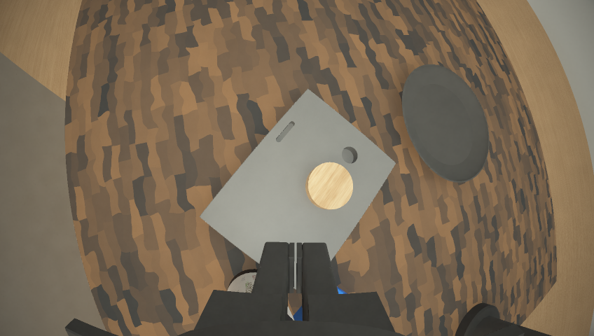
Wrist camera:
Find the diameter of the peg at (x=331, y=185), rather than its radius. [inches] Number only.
1.7
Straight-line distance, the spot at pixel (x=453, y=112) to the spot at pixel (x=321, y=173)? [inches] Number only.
8.9
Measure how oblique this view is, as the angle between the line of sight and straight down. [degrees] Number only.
14
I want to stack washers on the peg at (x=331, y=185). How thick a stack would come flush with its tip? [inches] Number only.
0.4
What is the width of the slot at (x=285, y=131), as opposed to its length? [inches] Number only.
0.2
